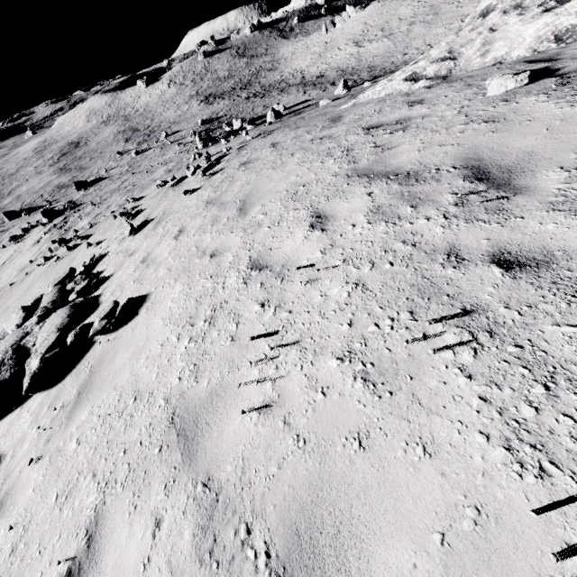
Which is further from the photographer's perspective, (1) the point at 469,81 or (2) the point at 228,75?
(2) the point at 228,75

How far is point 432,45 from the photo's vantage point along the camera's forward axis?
39344mm

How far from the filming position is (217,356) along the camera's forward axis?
10.4 feet

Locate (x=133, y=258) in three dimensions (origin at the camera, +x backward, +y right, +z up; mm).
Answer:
(-7602, -4074, 796)

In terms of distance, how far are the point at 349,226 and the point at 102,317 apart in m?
4.45

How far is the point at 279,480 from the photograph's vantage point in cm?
196

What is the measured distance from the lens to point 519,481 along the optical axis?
1409 mm

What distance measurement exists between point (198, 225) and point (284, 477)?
5.71 metres

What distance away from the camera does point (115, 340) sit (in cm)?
480

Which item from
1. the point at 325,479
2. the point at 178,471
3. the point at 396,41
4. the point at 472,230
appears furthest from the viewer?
the point at 396,41

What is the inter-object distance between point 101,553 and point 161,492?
62 cm

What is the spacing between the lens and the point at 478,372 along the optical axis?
1824 millimetres

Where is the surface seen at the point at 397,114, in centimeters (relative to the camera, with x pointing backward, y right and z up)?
(-588, 221, 354)

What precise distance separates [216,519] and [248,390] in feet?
3.04

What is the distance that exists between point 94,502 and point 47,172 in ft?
266

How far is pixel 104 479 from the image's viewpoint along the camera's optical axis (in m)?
2.83

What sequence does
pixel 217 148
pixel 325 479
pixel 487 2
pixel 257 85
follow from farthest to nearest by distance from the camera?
pixel 257 85 → pixel 217 148 → pixel 487 2 → pixel 325 479

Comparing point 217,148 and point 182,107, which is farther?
point 182,107

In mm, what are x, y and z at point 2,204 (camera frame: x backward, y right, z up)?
(-51656, -51253, 15093)

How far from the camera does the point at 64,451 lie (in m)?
3.48

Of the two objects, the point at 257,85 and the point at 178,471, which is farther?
the point at 257,85

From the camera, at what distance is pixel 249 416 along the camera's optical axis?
2.43 meters

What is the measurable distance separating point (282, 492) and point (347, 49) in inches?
2907
